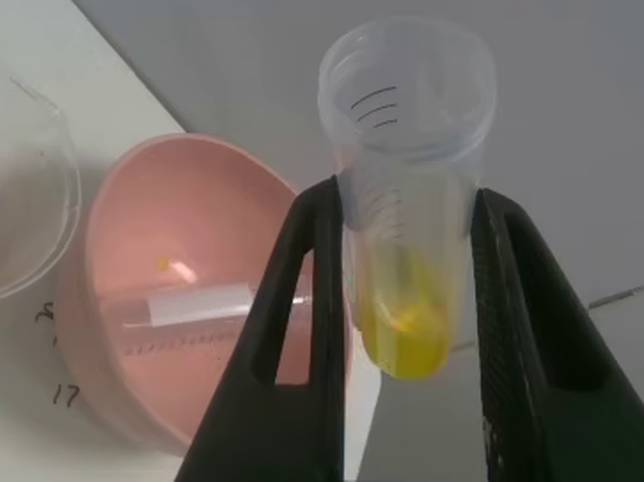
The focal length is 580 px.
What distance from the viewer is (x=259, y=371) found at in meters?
0.086

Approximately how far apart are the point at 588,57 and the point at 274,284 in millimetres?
252

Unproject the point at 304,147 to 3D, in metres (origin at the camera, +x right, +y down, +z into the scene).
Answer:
(-0.010, -0.058, 0.359)

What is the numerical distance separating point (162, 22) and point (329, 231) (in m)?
0.268

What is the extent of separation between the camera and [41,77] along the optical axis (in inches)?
12.09

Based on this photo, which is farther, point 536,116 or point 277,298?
point 536,116

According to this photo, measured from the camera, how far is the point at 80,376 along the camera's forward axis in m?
0.225

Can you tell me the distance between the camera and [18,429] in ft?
0.770

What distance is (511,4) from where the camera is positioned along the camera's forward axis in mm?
277

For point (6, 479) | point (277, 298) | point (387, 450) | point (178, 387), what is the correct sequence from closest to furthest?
point (277, 298), point (6, 479), point (178, 387), point (387, 450)

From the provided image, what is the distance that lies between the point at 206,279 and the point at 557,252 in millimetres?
214

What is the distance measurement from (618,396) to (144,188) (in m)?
0.226

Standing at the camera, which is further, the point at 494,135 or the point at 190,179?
the point at 494,135

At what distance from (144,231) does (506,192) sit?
0.204m

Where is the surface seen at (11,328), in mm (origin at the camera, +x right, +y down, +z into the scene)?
(-129, 36, 247)

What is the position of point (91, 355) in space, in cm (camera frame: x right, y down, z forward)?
(-8.0, 4.0, 20.6)

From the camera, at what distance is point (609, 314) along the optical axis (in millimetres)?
370

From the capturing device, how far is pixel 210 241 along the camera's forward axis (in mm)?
303

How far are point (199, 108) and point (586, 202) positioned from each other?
24.1 cm

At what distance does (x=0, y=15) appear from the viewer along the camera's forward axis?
30.3 cm

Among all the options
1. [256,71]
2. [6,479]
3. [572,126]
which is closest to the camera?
[6,479]

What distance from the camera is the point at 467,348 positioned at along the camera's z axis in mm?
425
